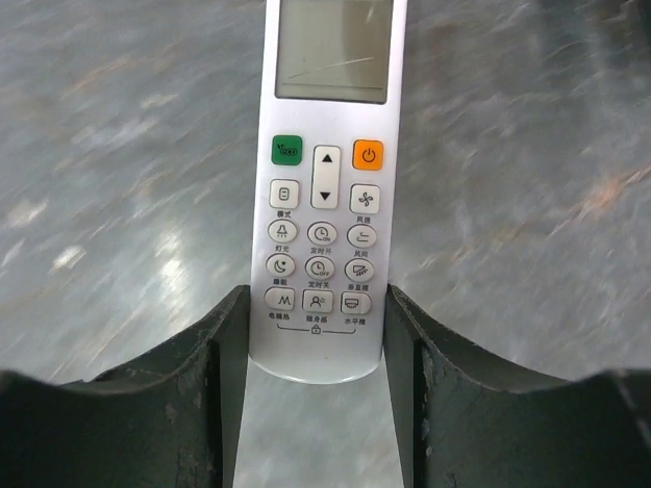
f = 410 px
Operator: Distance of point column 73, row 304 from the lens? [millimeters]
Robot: 174 mm
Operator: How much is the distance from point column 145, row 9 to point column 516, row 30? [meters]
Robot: 0.148 m
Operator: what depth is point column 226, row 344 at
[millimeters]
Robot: 100 mm
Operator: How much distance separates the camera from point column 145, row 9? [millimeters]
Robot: 158 mm
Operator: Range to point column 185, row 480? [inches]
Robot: 2.9 in
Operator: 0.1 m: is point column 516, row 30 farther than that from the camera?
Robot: yes
